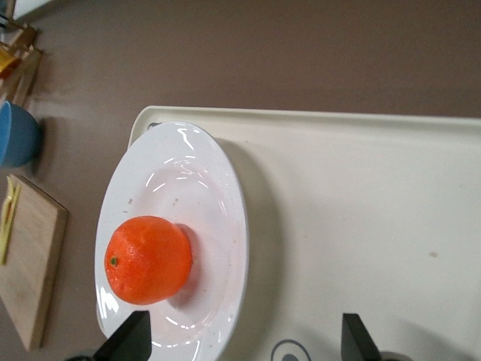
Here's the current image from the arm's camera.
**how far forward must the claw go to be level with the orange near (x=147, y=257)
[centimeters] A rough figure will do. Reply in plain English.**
Ignoring sideways offset, the orange near (x=147, y=257) is ahead of the fingertips along the gripper's pointing direction by 9 centimeters.

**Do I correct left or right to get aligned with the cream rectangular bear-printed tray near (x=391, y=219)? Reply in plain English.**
With the gripper as reference, the cream rectangular bear-printed tray near (x=391, y=219) sits to the right.

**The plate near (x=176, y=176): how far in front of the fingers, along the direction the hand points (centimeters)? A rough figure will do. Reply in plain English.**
Depth-wise, along the approach, the plate near (x=176, y=176) lies in front of the fingers by 15 centimeters.

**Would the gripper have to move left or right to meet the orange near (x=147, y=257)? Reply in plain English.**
To reach the orange near (x=147, y=257), the hand has to go left.

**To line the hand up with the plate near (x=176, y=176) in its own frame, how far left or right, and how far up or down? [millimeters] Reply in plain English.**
The in-plane displacement from the gripper axis to the plate near (x=176, y=176) amounts to 76 millimeters to the left and 67 millimeters up.

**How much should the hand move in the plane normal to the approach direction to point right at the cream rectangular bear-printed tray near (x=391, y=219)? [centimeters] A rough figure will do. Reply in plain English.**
The alignment correction needed for the cream rectangular bear-printed tray near (x=391, y=219) in the tool frame is 8 centimeters to the right and 5 centimeters up.

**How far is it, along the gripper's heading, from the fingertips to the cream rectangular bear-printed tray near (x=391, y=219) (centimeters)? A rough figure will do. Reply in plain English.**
The fingertips would come level with the cream rectangular bear-printed tray near (x=391, y=219) after a forward move of 3 centimeters.

